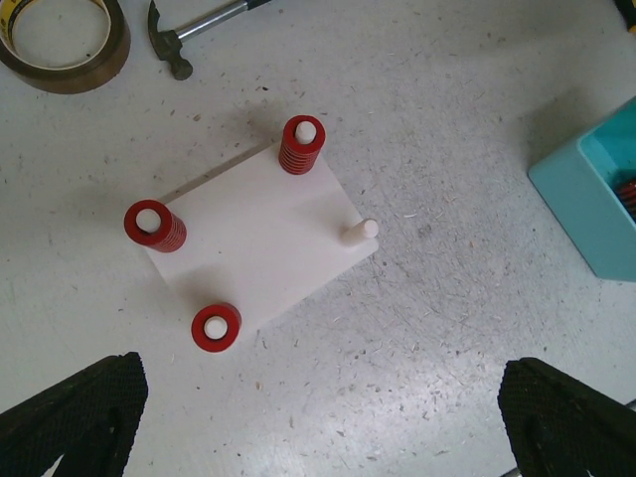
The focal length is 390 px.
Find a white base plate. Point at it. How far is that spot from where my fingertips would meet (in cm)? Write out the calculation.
Where the fingertips would meet: at (327, 379), depth ≈ 9.5 cm
White base plate: at (263, 245), depth ≈ 30.8 cm
Ahead = object depth - fingertip depth = 30.8 - 9.5 = 21.3 cm
Right of the fingertips ≈ -4.8 cm
Down from the fingertips ≈ -3.2 cm
Distance = √(ahead² + right² + down²) = √(21.3² + (-4.8)² + (-3.2)²) = 22.1 cm
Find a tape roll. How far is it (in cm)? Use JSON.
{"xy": [84, 77], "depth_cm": 29.7}
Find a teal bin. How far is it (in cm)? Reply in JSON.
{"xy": [574, 179], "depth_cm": 32.0}
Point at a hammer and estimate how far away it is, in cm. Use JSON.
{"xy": [166, 42], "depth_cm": 31.5}
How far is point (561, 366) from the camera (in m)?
0.355
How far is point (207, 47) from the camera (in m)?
0.335
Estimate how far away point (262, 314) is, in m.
0.301
